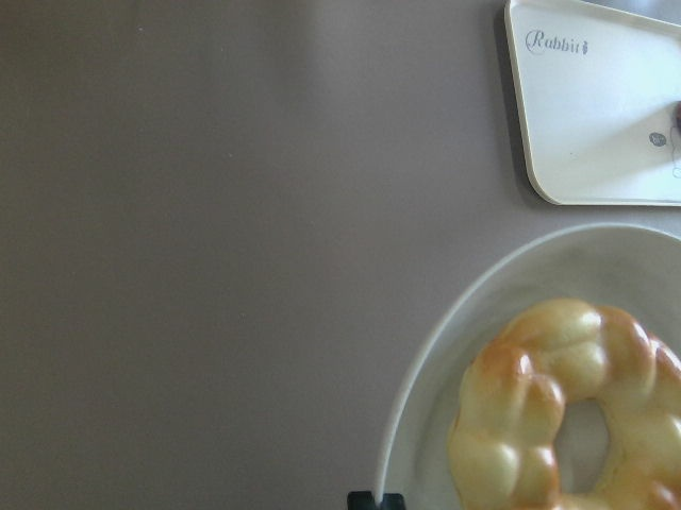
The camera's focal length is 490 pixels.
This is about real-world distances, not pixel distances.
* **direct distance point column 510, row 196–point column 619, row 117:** 0.18 meters
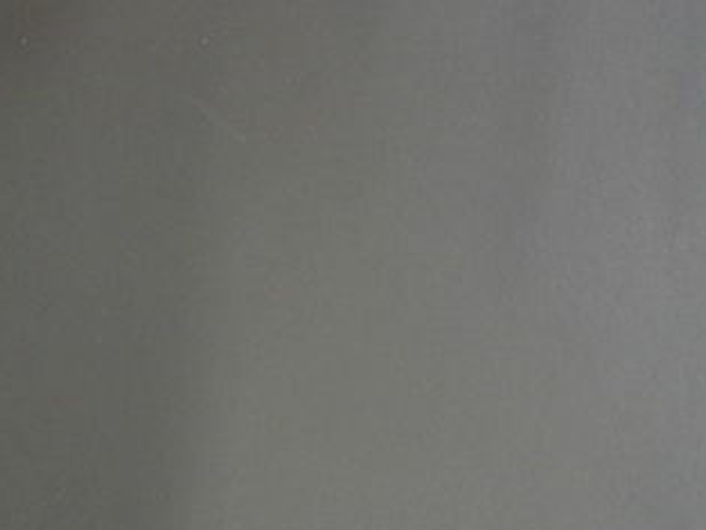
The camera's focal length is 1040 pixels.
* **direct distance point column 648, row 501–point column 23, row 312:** 0.21 meters
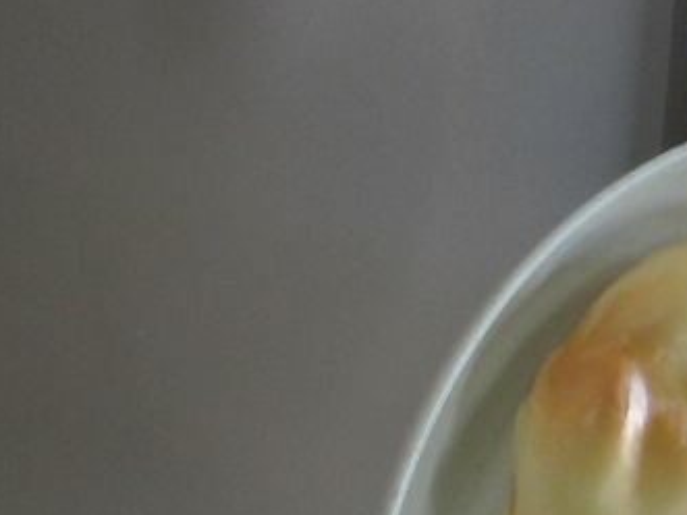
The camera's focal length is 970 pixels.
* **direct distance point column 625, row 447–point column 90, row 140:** 0.20 meters
